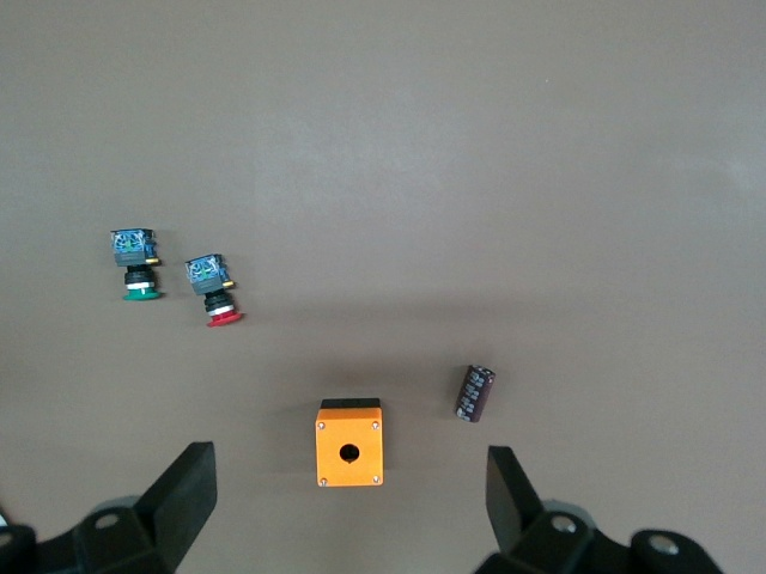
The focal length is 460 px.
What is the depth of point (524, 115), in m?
0.519
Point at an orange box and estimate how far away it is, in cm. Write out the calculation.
Position in the image: (350, 423)
Opposite edges: (348, 400), (350, 486)
Size in the image = sqrt((350 - 348)^2 + (486 - 400)^2) = 86 px
True size ≈ 9.4 cm
Distance from the camera = focal length * true size / size in the image = 460 * 9.4 / 86 = 50.3 cm
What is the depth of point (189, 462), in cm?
13.4
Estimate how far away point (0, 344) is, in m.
0.538
